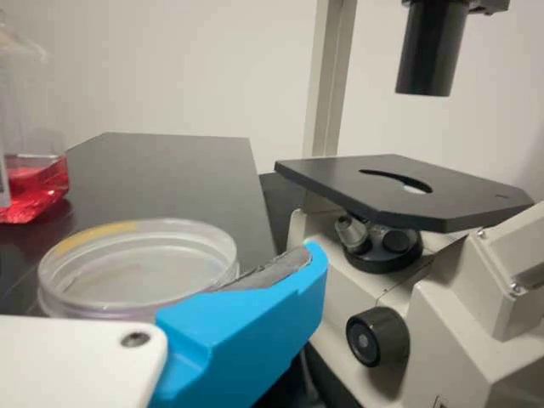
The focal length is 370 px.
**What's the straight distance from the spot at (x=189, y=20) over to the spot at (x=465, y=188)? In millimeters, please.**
896 millimeters

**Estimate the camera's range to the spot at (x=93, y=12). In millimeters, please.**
967 millimeters

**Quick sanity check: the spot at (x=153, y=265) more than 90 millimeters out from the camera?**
yes

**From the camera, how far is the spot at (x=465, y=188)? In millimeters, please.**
341 millimeters

